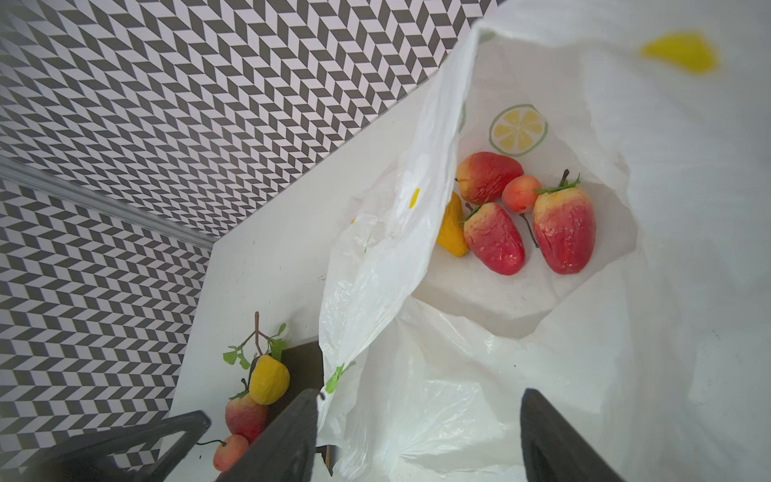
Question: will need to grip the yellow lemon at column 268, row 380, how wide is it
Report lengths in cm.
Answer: 5.2 cm

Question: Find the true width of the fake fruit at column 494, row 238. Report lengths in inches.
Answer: 1.8 in

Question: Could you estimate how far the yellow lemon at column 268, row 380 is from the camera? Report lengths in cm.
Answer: 36.4 cm

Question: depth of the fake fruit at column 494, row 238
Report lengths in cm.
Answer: 25.8 cm

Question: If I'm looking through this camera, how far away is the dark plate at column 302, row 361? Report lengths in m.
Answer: 0.387 m

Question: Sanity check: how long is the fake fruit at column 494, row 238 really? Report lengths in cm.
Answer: 6.6 cm

